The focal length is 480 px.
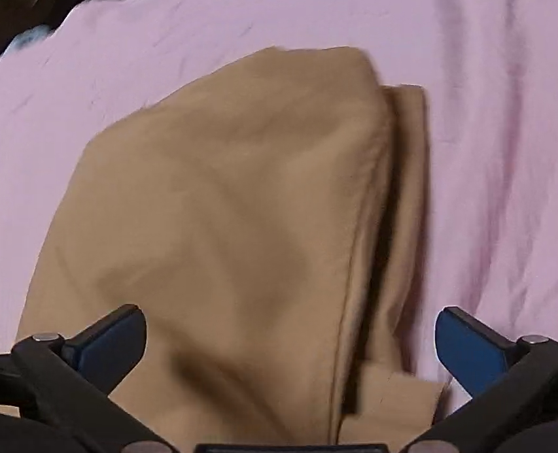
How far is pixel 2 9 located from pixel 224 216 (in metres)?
1.025

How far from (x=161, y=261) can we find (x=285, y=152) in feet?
0.238

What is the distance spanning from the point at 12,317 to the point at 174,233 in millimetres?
236

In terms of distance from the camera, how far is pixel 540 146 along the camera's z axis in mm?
180

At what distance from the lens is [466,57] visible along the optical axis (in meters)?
0.232

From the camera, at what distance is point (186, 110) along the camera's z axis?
24.0cm

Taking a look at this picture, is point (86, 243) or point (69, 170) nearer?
point (86, 243)

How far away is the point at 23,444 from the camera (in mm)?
54

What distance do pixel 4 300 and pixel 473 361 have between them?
0.393m

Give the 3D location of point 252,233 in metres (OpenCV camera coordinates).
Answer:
(-0.011, 0.003, 0.204)

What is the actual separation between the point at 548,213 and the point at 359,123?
3.49 inches

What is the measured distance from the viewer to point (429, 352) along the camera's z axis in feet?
0.581

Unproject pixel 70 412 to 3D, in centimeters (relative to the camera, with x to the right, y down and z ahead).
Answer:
(-3.1, 2.8, 6.4)

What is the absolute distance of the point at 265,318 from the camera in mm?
184

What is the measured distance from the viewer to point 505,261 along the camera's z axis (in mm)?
171

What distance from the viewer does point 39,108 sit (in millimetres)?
512

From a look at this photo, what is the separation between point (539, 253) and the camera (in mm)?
164

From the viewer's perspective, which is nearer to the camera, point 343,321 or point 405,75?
point 343,321

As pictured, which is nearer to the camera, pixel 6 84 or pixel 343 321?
pixel 343 321

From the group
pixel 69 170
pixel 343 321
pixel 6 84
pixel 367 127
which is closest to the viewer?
pixel 343 321

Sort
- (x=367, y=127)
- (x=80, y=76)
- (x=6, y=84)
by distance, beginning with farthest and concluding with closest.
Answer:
(x=6, y=84) → (x=80, y=76) → (x=367, y=127)

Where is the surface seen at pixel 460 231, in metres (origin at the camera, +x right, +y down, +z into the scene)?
(0.074, 0.003, 0.191)

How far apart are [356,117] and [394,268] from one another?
0.068m
